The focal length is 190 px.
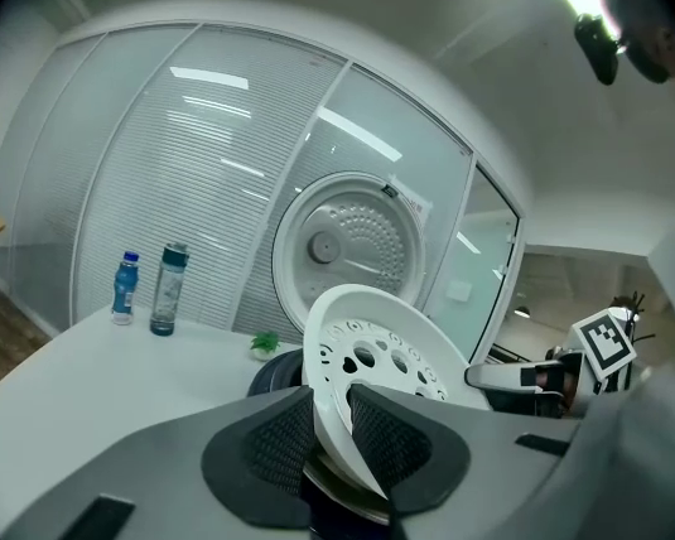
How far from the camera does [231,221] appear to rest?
2.718 ft

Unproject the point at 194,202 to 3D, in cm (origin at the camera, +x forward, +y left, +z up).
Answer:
(76.6, 66.9, 33.6)

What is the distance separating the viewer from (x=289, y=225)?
22.5 cm

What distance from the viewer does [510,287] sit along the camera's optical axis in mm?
1493

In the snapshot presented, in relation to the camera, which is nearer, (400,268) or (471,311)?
(400,268)

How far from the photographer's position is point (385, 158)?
3.388 ft

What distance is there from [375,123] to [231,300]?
1.273 m

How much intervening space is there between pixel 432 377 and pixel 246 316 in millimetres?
910

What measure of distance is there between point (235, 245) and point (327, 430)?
92.3 cm

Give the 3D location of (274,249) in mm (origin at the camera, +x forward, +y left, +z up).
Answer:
(218, 74, 25)

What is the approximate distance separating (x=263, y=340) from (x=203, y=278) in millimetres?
545

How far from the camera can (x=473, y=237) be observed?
4.548 ft

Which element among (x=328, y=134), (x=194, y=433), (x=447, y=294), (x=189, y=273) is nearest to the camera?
(x=194, y=433)

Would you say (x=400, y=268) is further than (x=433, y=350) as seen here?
Yes

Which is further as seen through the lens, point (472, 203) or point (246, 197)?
point (472, 203)

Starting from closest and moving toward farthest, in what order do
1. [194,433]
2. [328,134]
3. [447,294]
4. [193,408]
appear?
[194,433]
[193,408]
[328,134]
[447,294]

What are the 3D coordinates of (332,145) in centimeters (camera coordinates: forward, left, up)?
(94.0, 2.4, 66.5)

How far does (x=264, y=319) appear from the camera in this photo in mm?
919

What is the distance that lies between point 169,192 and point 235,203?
0.349 meters

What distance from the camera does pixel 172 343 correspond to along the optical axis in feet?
1.265

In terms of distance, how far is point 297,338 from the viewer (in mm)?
981

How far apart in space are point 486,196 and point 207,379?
6.938ft

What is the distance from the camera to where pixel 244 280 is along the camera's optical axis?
2.852 ft
